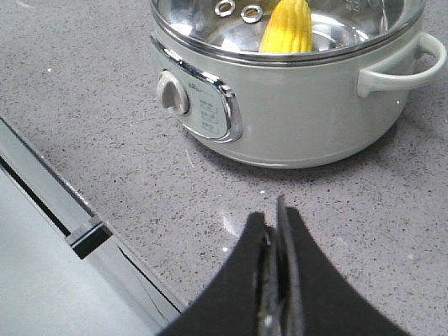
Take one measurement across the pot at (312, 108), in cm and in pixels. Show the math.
Real span ≈ 22.8 cm
Edge pixels: (156, 53), (445, 53)
Span in pixels = 445 − 156 = 289 px
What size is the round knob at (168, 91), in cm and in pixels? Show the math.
Real span ≈ 3.5 cm
Edge pixels: (159, 80), (186, 112)
Span in pixels = √((186 − 159)² + (112 − 80)²) = 42 px
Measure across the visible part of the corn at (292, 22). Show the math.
Real span ≈ 4.2 cm
Edge pixels: (269, 22), (311, 22)
Span in pixels = 311 − 269 = 42 px
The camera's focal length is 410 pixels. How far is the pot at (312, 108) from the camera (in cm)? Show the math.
Distance = focal length × real span / span in pixels = 410 × 22.8 / 289 = 32.3 cm
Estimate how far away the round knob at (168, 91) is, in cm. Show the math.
Distance = focal length × real span / span in pixels = 410 × 3.5 / 42 = 34.2 cm
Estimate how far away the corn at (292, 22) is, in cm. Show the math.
Distance = focal length × real span / span in pixels = 410 × 4.2 / 42 = 41.0 cm
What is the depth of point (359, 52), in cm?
29.2
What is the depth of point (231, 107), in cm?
31.8
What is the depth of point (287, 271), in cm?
8.6
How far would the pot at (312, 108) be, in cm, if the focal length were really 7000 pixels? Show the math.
Distance = focal length × real span / span in pixels = 7000 × 22.8 / 289 = 552.2 cm
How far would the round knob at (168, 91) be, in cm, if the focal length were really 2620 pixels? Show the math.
Distance = focal length × real span / span in pixels = 2620 × 3.5 / 42 = 218.3 cm
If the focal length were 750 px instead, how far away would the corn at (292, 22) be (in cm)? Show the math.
Distance = focal length × real span / span in pixels = 750 × 4.2 / 42 = 75.0 cm
